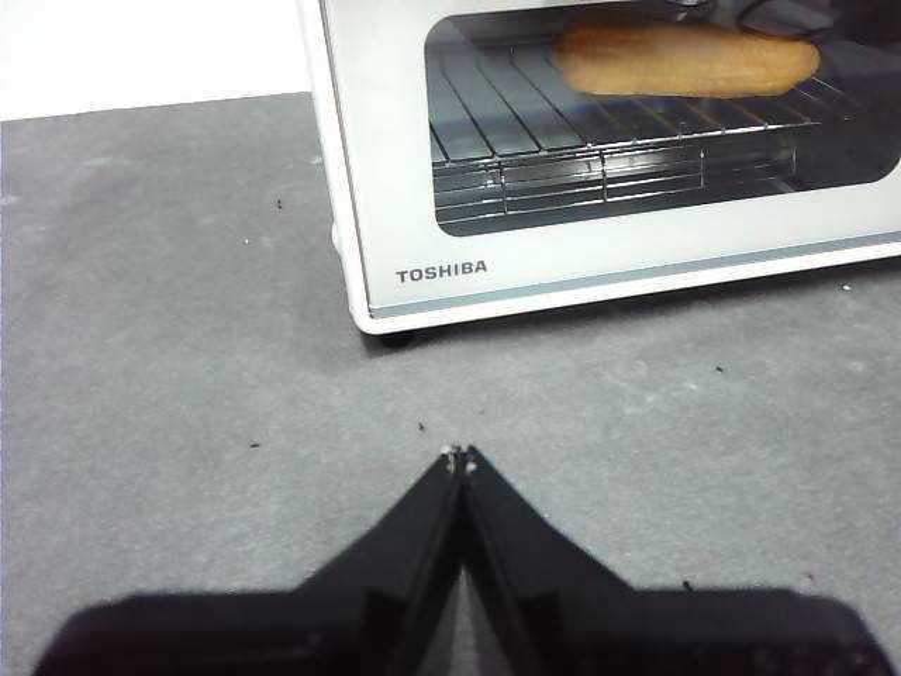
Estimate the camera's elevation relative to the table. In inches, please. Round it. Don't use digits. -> Eight inches.
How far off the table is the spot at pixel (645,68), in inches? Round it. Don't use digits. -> Five inches.
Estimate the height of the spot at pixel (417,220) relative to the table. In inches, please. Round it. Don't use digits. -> Three inches.
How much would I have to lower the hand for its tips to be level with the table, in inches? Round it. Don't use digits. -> Four inches.
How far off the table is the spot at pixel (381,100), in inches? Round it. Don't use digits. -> Five inches.
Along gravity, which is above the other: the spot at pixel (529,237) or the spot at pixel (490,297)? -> The spot at pixel (529,237).
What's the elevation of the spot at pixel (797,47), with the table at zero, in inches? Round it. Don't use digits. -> Five inches.
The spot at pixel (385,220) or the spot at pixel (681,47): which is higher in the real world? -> The spot at pixel (681,47).
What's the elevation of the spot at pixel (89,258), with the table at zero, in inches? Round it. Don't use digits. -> Zero inches.
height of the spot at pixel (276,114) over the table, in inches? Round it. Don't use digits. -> Zero inches.
